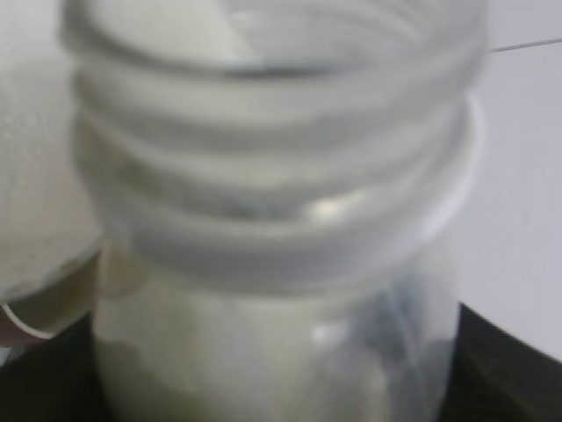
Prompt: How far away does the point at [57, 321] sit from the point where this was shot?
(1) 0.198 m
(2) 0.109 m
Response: (1) 0.198 m

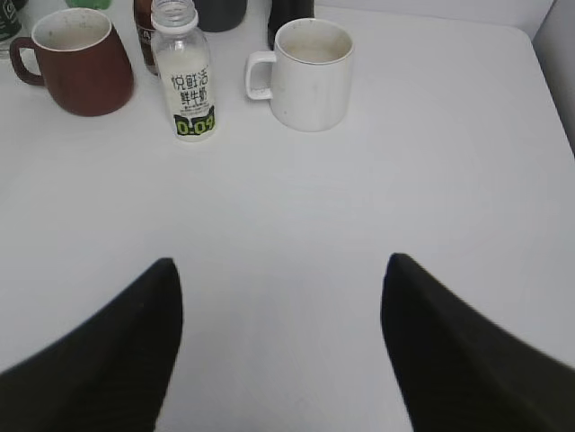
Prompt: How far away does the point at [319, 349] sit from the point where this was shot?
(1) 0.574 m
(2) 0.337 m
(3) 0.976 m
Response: (2) 0.337 m

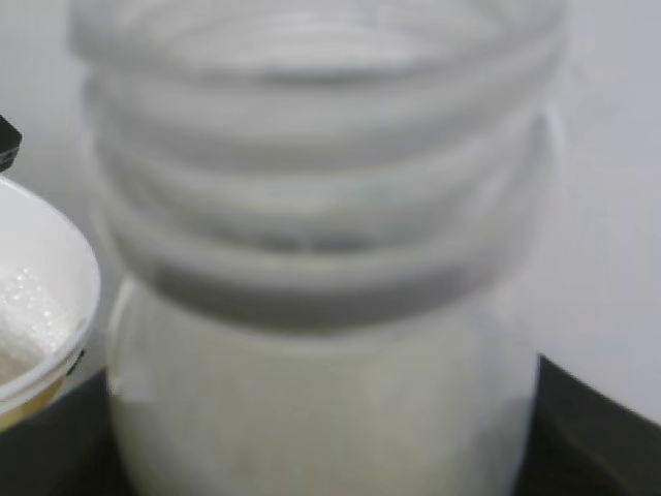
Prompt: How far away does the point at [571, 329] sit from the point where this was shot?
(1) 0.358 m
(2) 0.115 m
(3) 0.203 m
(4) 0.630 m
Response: (1) 0.358 m

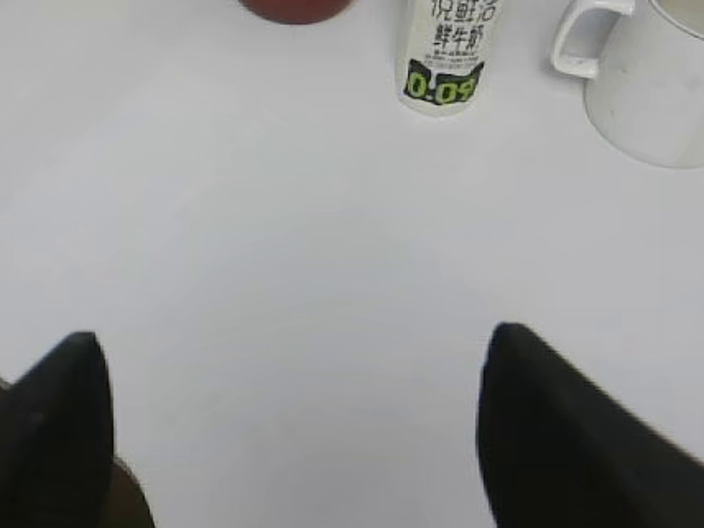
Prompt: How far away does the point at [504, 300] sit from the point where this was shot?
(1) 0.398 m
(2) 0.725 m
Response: (1) 0.398 m

